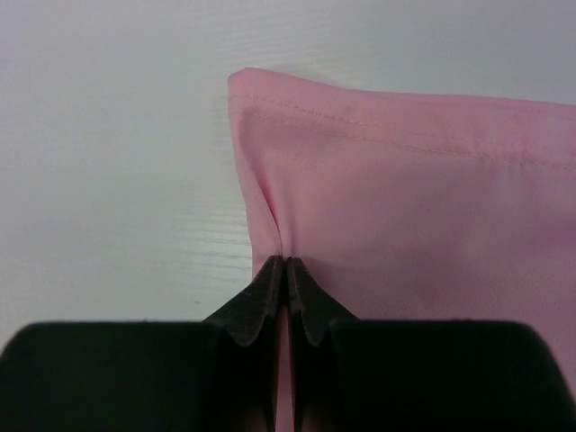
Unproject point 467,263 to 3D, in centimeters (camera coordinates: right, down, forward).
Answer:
(6.0, 1.6, 11.7)

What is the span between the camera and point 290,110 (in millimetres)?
138

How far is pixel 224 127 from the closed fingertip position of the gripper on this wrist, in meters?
0.07

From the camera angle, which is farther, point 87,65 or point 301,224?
point 87,65

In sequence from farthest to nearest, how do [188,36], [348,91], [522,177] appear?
[188,36] > [348,91] > [522,177]

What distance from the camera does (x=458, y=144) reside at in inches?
4.77

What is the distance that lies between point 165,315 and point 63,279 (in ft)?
0.21

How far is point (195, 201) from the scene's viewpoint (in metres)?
0.17

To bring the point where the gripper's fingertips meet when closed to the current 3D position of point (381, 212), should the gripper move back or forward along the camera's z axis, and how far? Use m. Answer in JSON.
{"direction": "back", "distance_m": 0.025}

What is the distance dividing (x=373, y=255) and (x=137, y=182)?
4.84 inches

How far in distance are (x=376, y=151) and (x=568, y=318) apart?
81 millimetres

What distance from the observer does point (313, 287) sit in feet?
0.34

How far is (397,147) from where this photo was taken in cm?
12.5

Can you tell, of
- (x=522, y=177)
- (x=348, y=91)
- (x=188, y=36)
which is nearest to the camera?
(x=522, y=177)

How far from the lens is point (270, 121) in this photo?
139mm

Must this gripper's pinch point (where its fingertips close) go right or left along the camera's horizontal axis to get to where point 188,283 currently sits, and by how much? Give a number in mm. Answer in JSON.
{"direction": "left", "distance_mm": 44}

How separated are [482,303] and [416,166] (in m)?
0.05

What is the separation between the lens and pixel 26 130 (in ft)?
0.64

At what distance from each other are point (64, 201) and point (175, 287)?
0.08 m

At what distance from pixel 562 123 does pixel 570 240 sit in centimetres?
4.0

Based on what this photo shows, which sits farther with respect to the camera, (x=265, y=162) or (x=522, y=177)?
(x=265, y=162)

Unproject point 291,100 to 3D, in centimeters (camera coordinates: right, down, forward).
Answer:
(0.2, -4.5, 13.8)

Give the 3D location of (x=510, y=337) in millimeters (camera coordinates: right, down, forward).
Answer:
(20, 11, 32)

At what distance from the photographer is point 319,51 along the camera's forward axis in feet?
0.53

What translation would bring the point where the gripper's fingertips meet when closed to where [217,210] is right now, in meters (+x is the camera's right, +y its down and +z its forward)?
(-0.030, -0.021, 0.019)

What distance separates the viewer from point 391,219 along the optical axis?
0.404ft

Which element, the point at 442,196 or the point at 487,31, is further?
the point at 487,31
